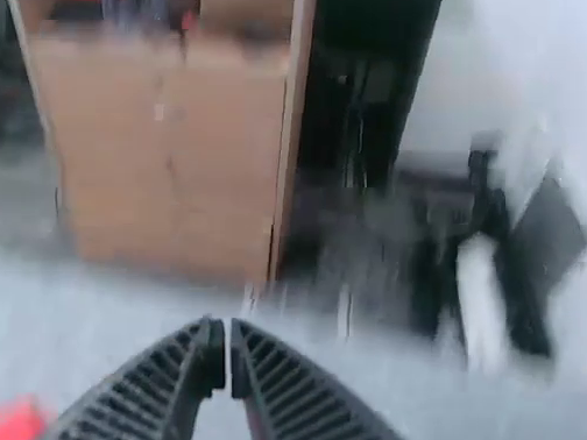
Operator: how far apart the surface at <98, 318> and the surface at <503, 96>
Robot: 129.2 cm
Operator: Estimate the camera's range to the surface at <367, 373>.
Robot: 35.2 cm
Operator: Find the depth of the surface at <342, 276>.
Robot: 134.0 cm
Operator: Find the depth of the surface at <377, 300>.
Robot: 129.2 cm
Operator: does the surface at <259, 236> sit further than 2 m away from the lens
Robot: no
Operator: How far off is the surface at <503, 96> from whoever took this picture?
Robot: 139.9 cm
